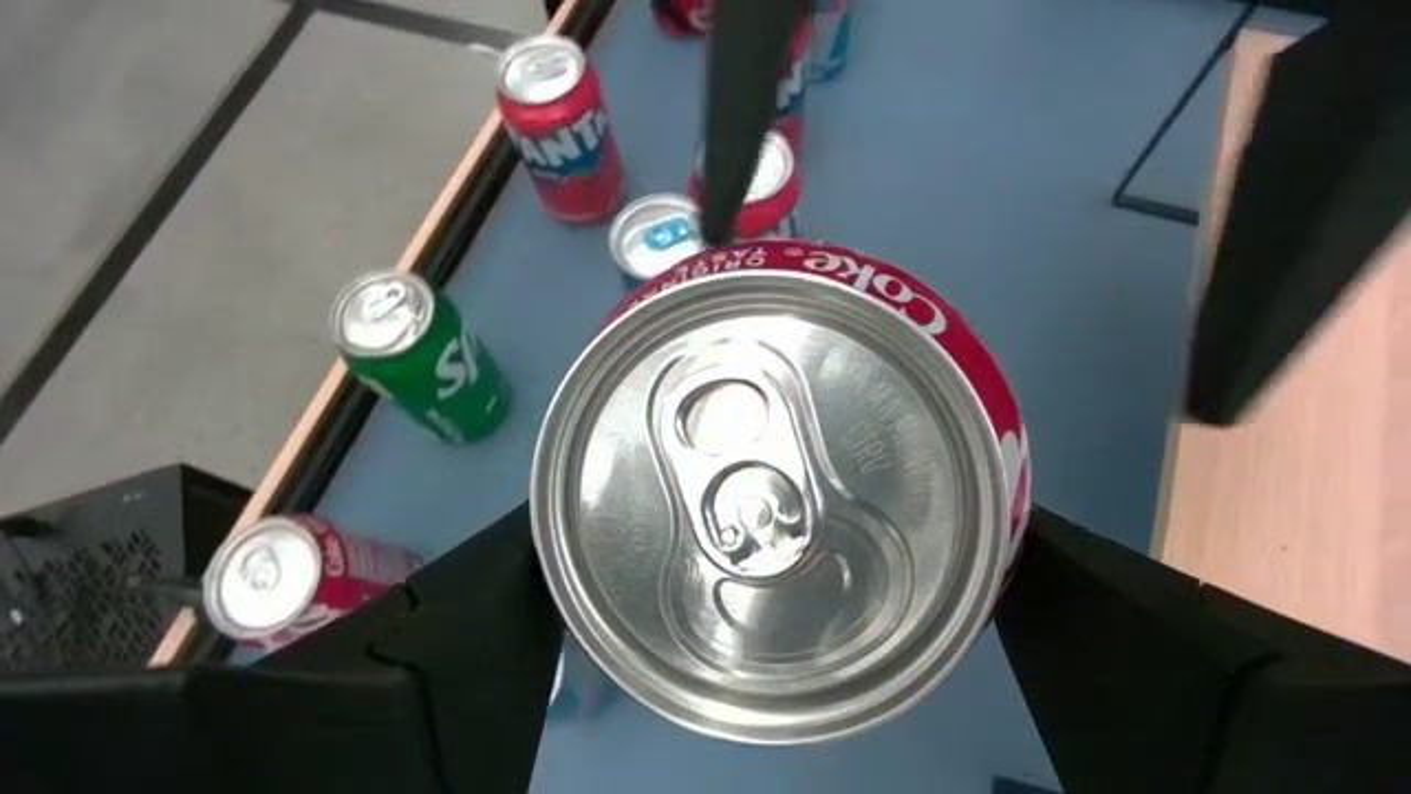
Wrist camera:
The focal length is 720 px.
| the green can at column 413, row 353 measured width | 6 centimetres |
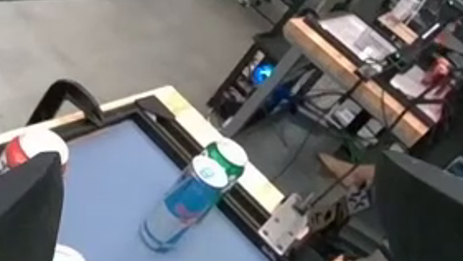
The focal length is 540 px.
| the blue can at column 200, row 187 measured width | 5 centimetres |
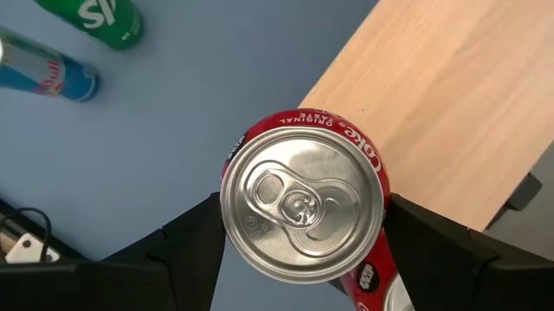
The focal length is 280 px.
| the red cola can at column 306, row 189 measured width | 6 centimetres |
